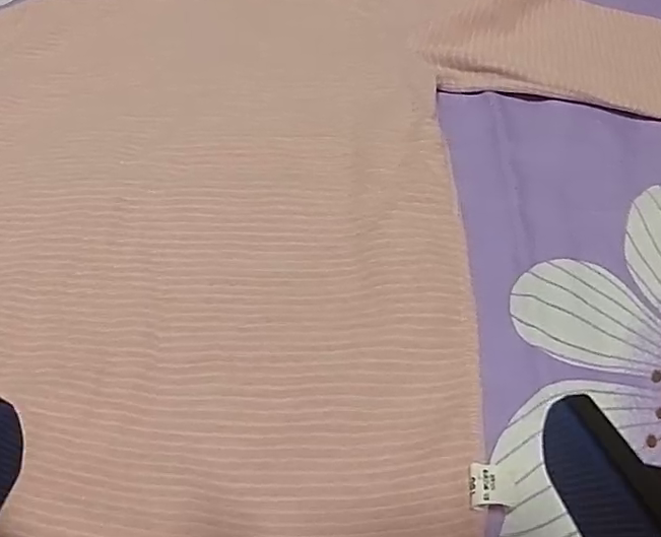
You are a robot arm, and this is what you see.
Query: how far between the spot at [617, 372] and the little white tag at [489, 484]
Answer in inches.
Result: 3.3 inches.
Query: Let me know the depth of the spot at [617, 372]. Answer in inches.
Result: 10.4 inches.
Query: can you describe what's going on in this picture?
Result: a peachy pink ribbed top is laid out flat, with one sleeve stretching off to the right. under it is a purple fabric with big pale petals on it. the dark tips of a gripper poke in at the lower left and right.
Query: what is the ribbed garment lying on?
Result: a purple floral fabric
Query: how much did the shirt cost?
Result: can't tell from the photo
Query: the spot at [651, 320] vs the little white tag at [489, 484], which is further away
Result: The spot at [651, 320].
